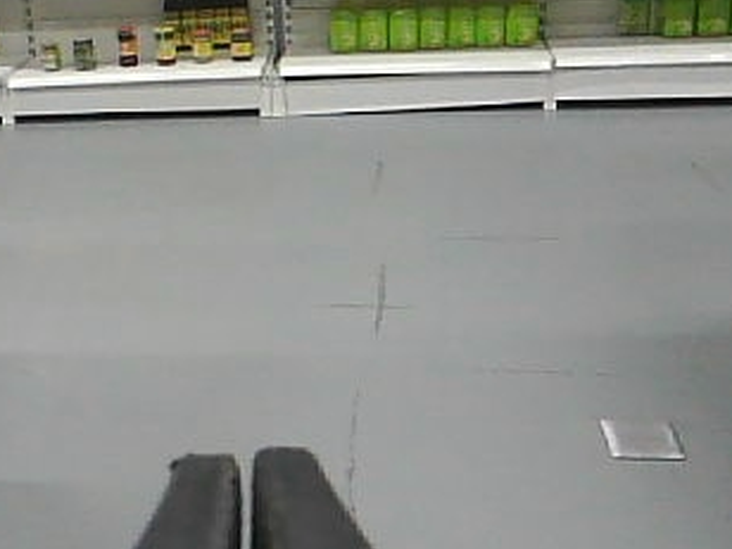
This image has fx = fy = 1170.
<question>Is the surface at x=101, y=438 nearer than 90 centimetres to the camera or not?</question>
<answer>Nope</answer>
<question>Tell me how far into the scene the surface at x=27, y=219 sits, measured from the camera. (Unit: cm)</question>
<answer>~305.0 centimetres</answer>
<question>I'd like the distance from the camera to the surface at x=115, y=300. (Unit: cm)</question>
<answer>~255.4 centimetres</answer>
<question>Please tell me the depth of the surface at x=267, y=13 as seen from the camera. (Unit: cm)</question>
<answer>~413.0 centimetres</answer>
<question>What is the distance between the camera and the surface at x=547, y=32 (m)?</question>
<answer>~4.139 metres</answer>
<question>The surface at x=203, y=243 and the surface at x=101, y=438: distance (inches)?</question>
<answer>~36.3 inches</answer>
